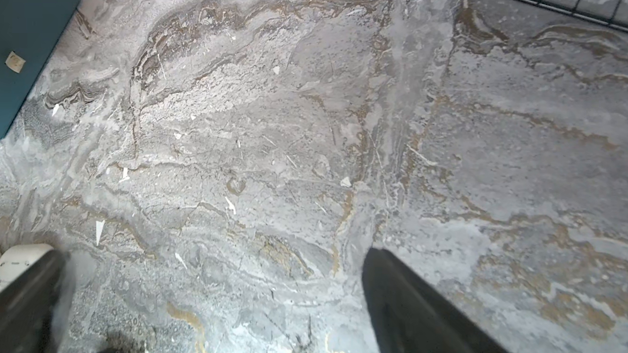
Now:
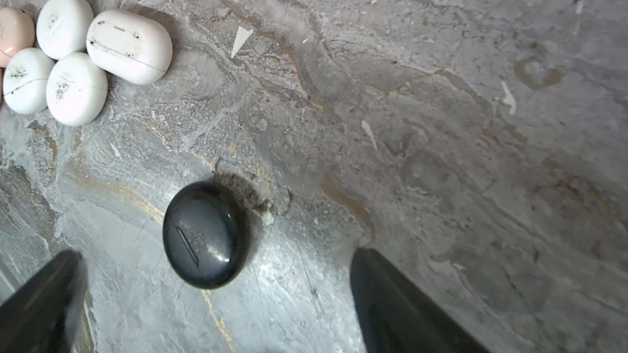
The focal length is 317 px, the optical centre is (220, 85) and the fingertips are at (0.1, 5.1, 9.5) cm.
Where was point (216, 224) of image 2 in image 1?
out of view
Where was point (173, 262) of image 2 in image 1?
out of view
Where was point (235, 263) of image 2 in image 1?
out of view
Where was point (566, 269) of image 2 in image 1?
[285, 294]
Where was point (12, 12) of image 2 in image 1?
out of view
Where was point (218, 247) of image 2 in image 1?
out of view
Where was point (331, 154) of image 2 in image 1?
[167, 285]
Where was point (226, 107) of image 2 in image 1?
[103, 283]
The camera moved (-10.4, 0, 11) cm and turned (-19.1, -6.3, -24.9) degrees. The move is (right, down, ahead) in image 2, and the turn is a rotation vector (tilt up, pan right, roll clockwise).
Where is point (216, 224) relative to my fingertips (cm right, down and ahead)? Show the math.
Match in image 1: out of view, so can't triangulate
Depth by eye ≈ 15.9 cm
Right of the camera ≈ -0.2 cm
Down from the camera ≈ 6.5 cm
Offset = (right, down, depth) − fingertips = (-0.2, 6.5, 15.9) − (0.1, 5.1, 9.5) = (-0.3, 1.4, 6.4) cm
Would closing now pinch that exact spot? no
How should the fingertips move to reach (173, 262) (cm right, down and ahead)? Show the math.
Match in image 1: out of view, so can't triangulate
Depth by eye ≈ 16.5 cm
Right of the camera ≈ -2.4 cm
Down from the camera ≈ 8.6 cm
Offset = (right, down, depth) − fingertips = (-2.4, 8.6, 16.5) − (0.1, 5.1, 9.5) = (-2.5, 3.5, 7.0) cm
Would closing now pinch that exact spot? no
